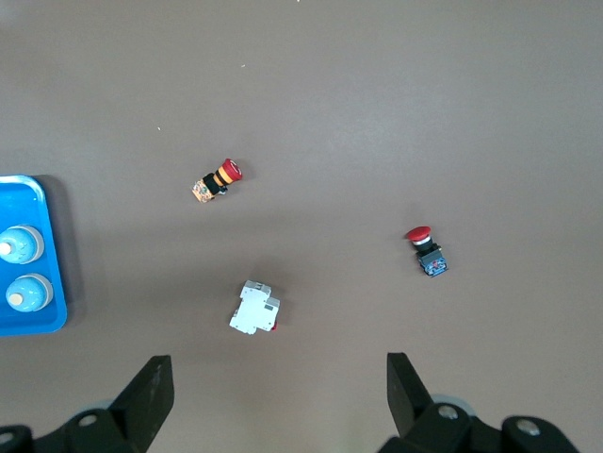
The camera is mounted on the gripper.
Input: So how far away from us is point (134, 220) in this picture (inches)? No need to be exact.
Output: 24 inches
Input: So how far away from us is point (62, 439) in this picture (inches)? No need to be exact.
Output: 4 inches
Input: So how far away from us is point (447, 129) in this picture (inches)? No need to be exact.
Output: 23 inches
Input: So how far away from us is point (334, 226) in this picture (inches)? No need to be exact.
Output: 24 inches
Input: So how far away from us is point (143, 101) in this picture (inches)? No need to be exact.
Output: 23 inches
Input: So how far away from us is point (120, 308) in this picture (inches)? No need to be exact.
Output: 25 inches
